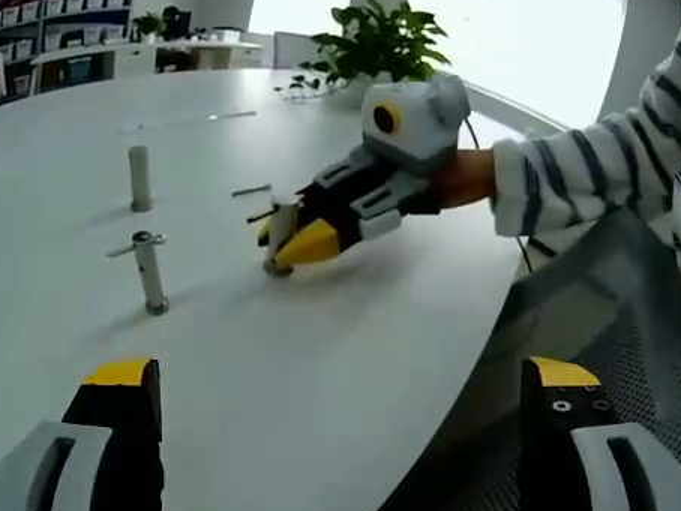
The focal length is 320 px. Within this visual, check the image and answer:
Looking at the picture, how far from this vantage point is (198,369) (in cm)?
17.9

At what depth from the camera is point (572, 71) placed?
154.0 cm

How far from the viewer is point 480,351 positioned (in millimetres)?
244

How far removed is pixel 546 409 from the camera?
0.07 m

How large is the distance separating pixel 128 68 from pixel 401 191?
9.710ft

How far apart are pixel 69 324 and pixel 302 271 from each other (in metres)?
0.20

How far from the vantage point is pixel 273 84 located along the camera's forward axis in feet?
3.02

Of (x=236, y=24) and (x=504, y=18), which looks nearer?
(x=504, y=18)

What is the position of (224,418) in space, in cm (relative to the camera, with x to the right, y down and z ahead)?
(-6.6, 9.7, 15.9)

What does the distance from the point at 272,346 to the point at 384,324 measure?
0.299ft

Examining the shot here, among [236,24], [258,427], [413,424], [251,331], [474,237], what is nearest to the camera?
[258,427]

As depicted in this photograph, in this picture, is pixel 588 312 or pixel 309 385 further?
pixel 588 312

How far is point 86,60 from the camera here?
8.914 feet

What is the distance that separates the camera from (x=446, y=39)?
2038 millimetres

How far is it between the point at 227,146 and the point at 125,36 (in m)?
5.05

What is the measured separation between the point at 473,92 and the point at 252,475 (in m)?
2.60

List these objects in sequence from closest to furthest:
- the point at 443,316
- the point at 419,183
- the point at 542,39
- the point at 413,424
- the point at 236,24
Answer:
the point at 413,424, the point at 419,183, the point at 443,316, the point at 542,39, the point at 236,24

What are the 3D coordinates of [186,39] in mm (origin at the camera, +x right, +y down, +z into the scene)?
(-1714, -2350, 2603)

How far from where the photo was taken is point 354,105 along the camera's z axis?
0.89m

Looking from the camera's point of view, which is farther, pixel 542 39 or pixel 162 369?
pixel 542 39

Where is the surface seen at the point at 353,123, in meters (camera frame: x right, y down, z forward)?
(0.031, -0.312, 0.707)

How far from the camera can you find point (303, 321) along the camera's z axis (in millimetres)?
233

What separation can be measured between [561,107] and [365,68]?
1.91 metres
